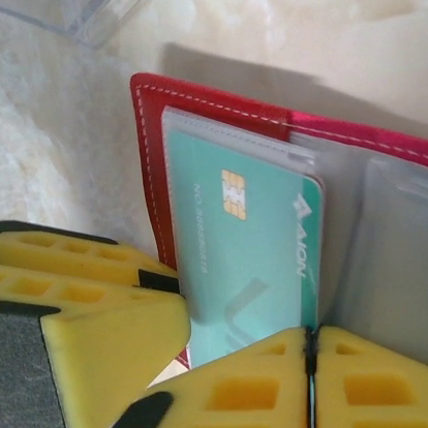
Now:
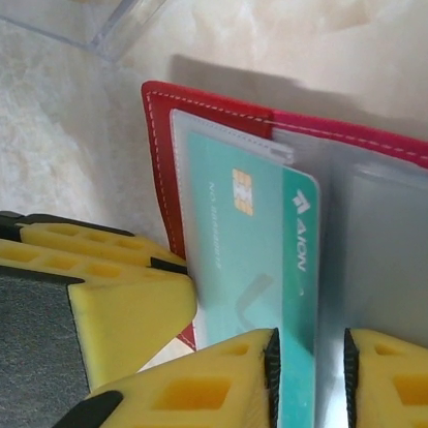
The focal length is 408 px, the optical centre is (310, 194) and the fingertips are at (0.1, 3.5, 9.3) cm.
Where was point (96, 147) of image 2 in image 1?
[73, 143]
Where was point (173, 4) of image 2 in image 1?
out of view
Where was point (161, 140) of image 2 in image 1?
[152, 139]
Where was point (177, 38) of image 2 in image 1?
[172, 25]
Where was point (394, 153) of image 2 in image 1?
out of view
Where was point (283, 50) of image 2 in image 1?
[305, 41]
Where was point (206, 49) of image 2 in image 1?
[207, 37]
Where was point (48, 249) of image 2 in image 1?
[16, 269]
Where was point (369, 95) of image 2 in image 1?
[412, 96]
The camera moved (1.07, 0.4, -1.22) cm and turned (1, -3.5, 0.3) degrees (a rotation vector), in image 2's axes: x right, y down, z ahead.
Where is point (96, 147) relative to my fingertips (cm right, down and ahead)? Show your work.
Match in image 1: (73, 143)
Lens distortion: small
With the camera's turn undone = (73, 143) rotated by (-1, 3.5, -0.3) degrees = (105, 153)
Disparity in x = 105 - 96 = 9 px, too small to triangulate
Estimated depth: about 20.1 cm
Right of the camera = (x - centre x) * depth / focal length = (96 - 310) * 20.1 / 408 = -10.5 cm
Down from the camera = (y - centre y) * depth / focal length = (147 - 194) * 20.1 / 408 = -2.3 cm
From the fingertips = (right, down, depth) - fingertips = (-10.5, -2.3, 20.1) - (0.1, 3.5, 9.3) = (-10.6, -5.8, 10.8) cm
Would closing now pinch that exact spot? no
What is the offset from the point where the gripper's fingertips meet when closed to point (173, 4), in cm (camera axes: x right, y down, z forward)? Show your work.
Match in image 1: out of view, so can't triangulate
Estimated depth: about 13.0 cm
Right of the camera = (x - centre x) * depth / focal length = (173 - 310) * 13.0 / 408 = -4.4 cm
Down from the camera = (y - centre y) * depth / focal length = (4 - 194) * 13.0 / 408 = -6.1 cm
From the fingertips = (right, down, depth) - fingertips = (-4.4, -6.1, 13.0) - (0.1, 3.5, 9.3) = (-4.5, -9.6, 3.7) cm
Would closing now pinch that exact spot? no
